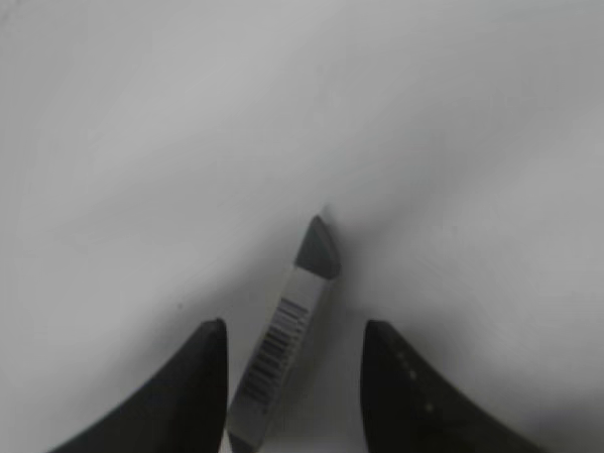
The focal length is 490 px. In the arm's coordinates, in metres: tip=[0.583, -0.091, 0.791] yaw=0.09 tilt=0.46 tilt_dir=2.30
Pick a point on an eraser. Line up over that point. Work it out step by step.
Eraser: at (283, 348)
Spot straight below the gripper: (294, 369)
Offset right in the image ~ -0.003 m
Offset up in the image ~ 0.005 m
Image right, in the arm's axes = (cos(yaw), sin(yaw)) = (cos(0.09), sin(0.09)) = (0.996, 0.090)
Image up, in the arm's axes = (-sin(yaw), cos(yaw)) = (-0.090, 0.996)
Move = offset right * image right + offset up * image up = -0.003 * (0.996, 0.090) + 0.005 * (-0.090, 0.996) = (-0.003, 0.005) m
Goal = tip + move = (0.583, -0.091) + (-0.003, 0.005) = (0.580, -0.086) m
Length of the move = sqrt((-0.003)**2 + 0.005**2) = 0.006 m
Lined up before moving (within 0.02 m)? 0.006 < 0.02, so yes
